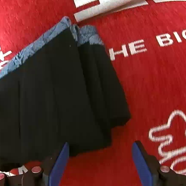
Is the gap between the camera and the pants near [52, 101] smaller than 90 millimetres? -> No.
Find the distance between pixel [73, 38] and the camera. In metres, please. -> 0.163
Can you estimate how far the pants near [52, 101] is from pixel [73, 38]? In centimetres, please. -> 8.5
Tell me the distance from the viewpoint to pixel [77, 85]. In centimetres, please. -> 14.4
